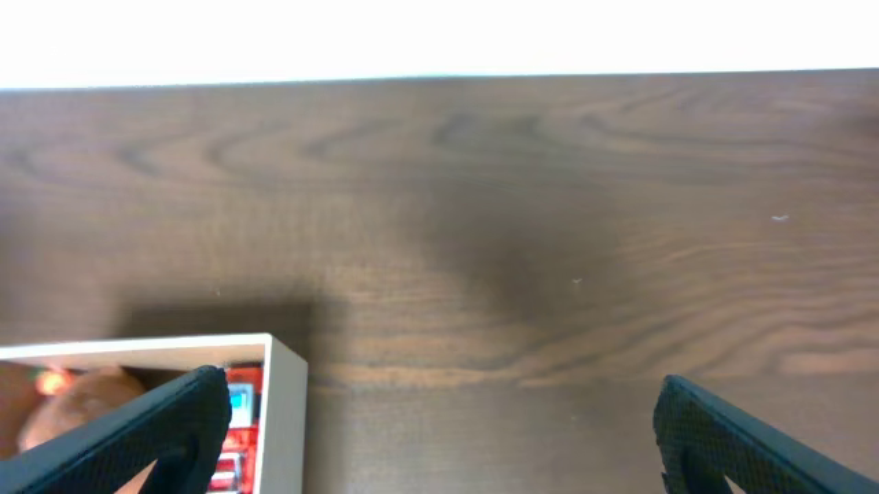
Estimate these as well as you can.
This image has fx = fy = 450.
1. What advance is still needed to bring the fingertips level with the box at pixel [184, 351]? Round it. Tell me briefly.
Approximately 16 cm.
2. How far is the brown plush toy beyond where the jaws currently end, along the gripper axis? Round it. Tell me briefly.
About 16 cm, forward only.
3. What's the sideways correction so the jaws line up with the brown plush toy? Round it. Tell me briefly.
About 23 cm to the left.
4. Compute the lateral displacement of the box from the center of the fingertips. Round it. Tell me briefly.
17 cm to the left, approximately.
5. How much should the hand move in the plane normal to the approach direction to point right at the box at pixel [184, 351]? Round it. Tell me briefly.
Go 17 cm to the left and 11 cm down.
